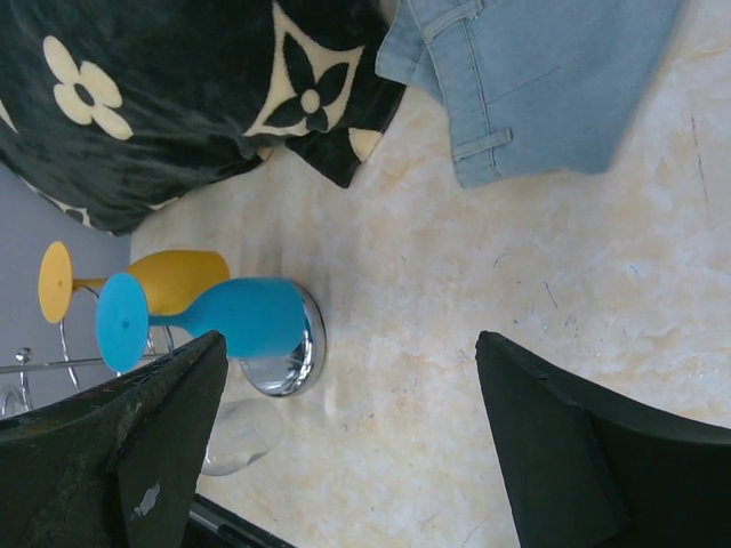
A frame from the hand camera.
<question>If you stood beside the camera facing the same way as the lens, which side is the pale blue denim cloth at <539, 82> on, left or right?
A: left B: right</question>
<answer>B</answer>
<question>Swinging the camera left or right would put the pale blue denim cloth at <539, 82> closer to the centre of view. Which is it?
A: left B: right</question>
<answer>B</answer>
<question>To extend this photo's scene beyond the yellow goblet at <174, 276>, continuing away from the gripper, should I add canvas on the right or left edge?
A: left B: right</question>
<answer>A</answer>
